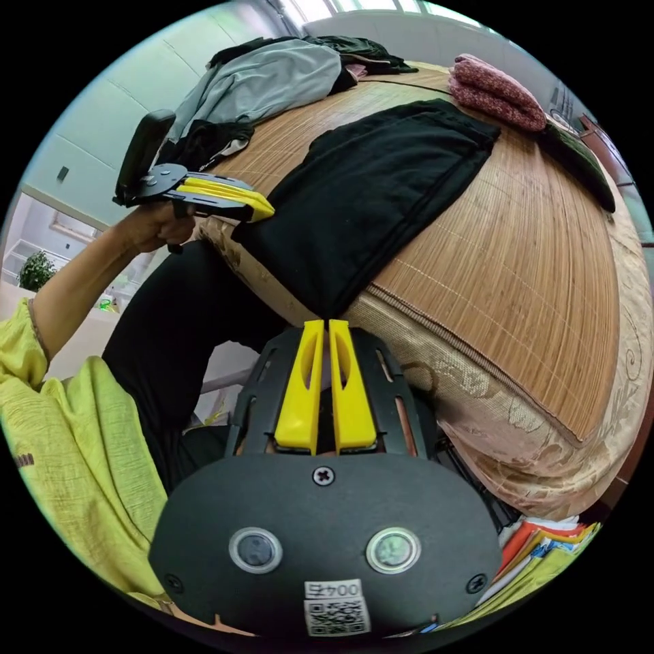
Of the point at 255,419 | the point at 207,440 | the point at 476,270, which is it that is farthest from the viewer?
the point at 207,440

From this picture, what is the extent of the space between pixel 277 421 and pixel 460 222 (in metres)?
0.254

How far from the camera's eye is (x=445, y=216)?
6.74 inches

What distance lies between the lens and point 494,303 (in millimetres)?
146

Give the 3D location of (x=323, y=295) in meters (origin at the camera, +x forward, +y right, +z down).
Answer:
(0.179, -0.005, -0.035)

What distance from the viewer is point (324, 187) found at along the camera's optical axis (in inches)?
7.75

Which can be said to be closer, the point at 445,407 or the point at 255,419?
the point at 255,419

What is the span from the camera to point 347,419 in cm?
6.6

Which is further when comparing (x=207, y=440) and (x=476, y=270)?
(x=207, y=440)

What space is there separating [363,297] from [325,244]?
0.067 m

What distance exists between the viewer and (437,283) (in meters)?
0.164

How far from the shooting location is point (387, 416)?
66 millimetres

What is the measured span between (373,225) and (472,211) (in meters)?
0.134

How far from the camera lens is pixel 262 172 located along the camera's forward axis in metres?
0.258

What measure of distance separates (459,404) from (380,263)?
0.523ft

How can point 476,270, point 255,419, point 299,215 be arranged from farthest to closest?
point 299,215 > point 476,270 > point 255,419

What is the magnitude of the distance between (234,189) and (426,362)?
0.281 metres

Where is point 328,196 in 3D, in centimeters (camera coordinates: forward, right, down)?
(19.3, 0.0, -16.0)

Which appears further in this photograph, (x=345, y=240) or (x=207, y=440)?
(x=207, y=440)

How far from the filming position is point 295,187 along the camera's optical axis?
0.680 feet

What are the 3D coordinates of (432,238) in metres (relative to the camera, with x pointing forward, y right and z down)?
(0.171, 0.111, -0.099)

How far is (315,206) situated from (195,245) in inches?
10.71

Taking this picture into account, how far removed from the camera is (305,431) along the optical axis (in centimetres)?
6.2
